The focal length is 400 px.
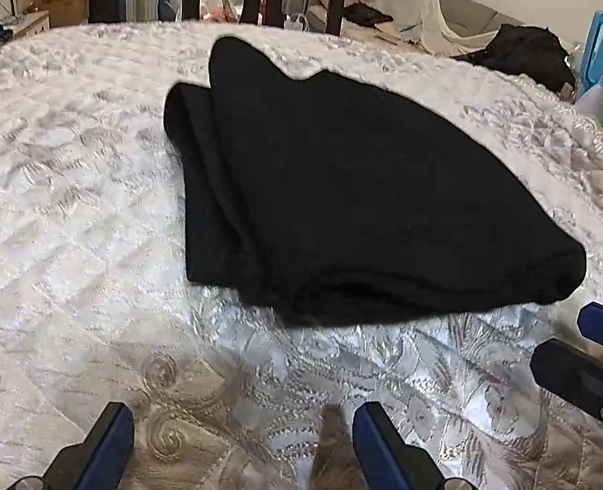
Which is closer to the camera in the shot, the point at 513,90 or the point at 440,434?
the point at 440,434

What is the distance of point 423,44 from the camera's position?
245.5 cm

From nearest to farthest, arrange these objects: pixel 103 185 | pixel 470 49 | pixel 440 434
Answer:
pixel 440 434 < pixel 103 185 < pixel 470 49

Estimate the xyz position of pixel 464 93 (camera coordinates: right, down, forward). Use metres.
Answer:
(0.218, -0.203, 0.462)

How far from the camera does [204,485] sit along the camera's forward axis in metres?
0.101

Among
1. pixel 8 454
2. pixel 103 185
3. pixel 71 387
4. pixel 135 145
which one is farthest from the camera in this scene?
pixel 135 145

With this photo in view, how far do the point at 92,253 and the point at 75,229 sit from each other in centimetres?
1.9

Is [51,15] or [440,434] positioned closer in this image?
[440,434]

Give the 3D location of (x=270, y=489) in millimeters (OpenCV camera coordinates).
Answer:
(-8, 75, 105)

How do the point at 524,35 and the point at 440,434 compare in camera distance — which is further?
the point at 524,35

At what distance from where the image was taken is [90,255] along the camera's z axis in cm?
15.5

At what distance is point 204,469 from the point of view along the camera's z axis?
0.105m

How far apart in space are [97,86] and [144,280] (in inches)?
9.11

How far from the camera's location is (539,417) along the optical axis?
0.145 meters

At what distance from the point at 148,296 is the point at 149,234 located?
0.120 feet

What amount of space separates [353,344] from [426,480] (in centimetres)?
7.8

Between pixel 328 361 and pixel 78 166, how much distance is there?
0.174m

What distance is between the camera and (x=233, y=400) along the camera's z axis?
125mm

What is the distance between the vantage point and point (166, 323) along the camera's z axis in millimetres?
140

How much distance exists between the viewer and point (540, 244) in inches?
7.11

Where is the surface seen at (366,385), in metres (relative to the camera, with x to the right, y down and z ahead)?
(0.025, 0.052, 0.140)

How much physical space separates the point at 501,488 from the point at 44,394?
176 millimetres

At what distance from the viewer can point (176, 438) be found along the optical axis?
0.360ft
